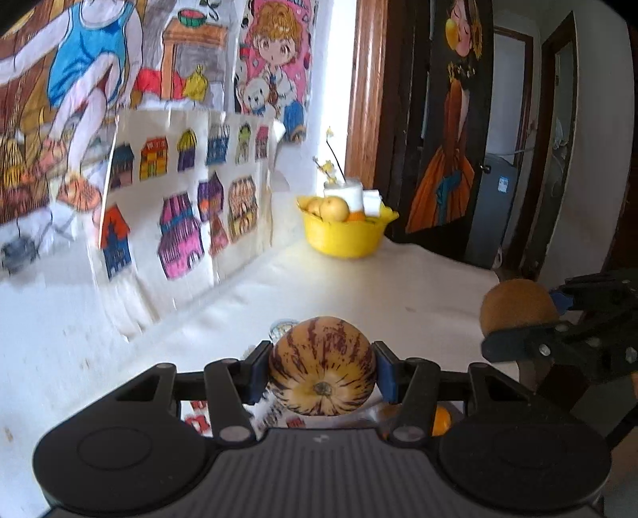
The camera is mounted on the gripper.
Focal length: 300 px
The striped melon at pixel (x=322, y=364) has a width of 47 millimeters.
Between the yellow bowl and the striped melon at pixel (x=322, y=364), the object deeper in the scene is the yellow bowl.
The striped melon at pixel (x=322, y=364) and the yellow bowl at pixel (x=351, y=240) sit about 475 millimeters from each other.
